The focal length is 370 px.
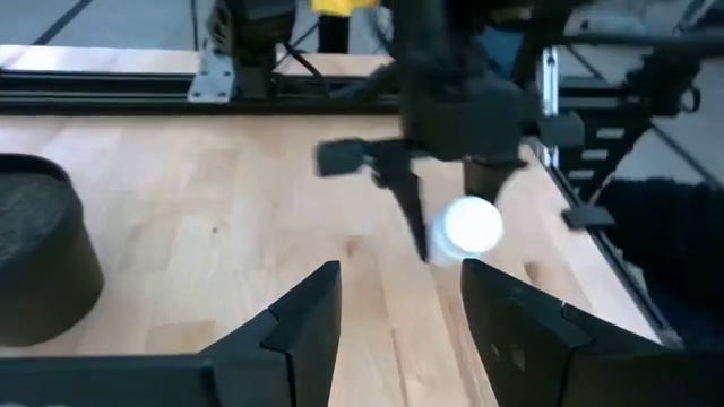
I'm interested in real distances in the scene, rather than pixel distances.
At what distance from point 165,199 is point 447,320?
0.295 m

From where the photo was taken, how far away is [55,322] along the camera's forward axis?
25.9 cm

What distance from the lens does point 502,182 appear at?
0.252 metres

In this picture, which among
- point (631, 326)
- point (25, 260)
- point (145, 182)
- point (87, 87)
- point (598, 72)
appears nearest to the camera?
point (25, 260)

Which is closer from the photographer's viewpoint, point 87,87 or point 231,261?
point 231,261

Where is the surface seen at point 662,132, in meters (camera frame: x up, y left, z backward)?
(0.445, -1.774, -2.161)

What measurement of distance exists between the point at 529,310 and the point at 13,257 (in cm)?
27.3

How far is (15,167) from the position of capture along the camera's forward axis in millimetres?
262

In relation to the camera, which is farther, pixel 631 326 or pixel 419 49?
pixel 631 326

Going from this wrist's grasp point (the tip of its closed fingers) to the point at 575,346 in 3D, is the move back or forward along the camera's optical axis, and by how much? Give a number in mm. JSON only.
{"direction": "back", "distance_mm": 51}

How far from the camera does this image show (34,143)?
40.6 cm

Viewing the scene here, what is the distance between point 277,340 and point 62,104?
1.728ft

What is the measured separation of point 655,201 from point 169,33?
2.720 metres

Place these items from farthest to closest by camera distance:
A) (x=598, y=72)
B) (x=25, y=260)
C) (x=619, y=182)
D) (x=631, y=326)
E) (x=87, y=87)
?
(x=598, y=72) → (x=619, y=182) → (x=87, y=87) → (x=631, y=326) → (x=25, y=260)

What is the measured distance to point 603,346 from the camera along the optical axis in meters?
0.057

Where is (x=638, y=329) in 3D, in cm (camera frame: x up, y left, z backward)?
(-10.7, -23.9, -31.6)

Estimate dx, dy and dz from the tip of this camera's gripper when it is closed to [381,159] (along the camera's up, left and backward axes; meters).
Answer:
(0.050, -0.001, -0.133)

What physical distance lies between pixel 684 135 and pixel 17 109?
2916 millimetres

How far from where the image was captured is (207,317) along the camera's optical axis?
291 millimetres

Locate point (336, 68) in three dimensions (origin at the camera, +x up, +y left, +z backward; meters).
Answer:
(0.216, 0.044, -0.569)

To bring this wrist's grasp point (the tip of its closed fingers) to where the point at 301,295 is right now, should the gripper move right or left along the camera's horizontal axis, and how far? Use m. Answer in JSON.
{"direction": "left", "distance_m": 0.024}

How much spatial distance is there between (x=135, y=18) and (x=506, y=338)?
3166 millimetres

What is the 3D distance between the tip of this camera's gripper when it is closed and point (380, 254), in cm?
23.8

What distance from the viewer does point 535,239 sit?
377mm

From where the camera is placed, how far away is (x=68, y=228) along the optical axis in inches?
9.21

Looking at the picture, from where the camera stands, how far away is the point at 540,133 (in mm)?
235

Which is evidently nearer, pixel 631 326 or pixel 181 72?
pixel 631 326
